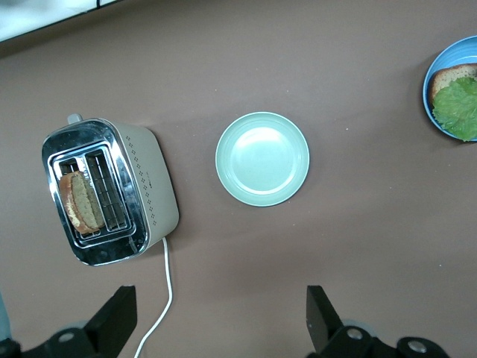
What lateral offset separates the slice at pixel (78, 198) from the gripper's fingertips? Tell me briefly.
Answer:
Should be 252 mm left.
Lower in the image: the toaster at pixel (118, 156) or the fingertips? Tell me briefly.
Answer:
The fingertips are lower in the image.
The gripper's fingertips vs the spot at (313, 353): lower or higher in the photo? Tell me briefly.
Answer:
In the photo, the gripper's fingertips appear higher than the spot at (313, 353).
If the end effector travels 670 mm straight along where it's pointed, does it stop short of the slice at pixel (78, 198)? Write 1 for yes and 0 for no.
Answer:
0
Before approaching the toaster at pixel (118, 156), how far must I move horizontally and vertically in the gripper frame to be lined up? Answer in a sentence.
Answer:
The gripper should go 195 mm left and 76 mm up.
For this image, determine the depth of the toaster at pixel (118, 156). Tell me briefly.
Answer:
480 mm.
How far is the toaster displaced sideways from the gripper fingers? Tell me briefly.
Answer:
Roughly 195 mm left for the toaster.
